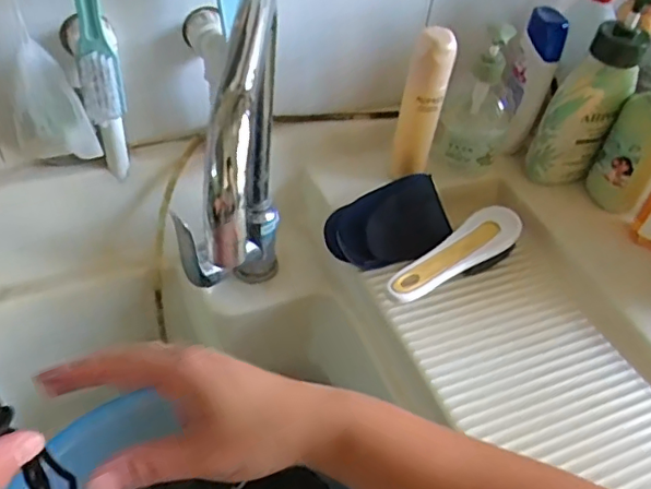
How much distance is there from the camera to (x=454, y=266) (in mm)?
597

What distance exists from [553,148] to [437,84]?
0.174m

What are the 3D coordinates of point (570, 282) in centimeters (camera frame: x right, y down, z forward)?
(25.8, 4.0, 64.6)

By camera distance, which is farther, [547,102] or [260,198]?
[547,102]

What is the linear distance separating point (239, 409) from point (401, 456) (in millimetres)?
84

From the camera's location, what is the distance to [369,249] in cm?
62.6

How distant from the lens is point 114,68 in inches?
20.07

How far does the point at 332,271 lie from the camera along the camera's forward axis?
651mm

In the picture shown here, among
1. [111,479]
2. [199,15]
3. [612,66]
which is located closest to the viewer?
[111,479]

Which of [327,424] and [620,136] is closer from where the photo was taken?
[327,424]

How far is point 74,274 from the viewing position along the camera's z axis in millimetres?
643

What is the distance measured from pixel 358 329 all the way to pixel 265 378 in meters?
0.315

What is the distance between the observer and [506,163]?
2.369 ft

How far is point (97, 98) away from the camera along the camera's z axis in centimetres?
52.1

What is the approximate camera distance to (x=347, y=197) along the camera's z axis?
2.213ft

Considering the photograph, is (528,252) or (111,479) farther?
(528,252)

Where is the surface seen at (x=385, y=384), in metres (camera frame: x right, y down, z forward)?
(0.058, 0.137, 0.597)

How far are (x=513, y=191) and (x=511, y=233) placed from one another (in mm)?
80

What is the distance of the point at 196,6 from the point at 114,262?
0.905ft

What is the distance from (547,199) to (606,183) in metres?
0.064

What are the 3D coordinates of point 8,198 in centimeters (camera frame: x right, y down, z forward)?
(-31.1, -4.6, 60.2)

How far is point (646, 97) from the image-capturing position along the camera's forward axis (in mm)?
631

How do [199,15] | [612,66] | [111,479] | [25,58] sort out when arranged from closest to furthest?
[111,479] < [25,58] < [199,15] < [612,66]
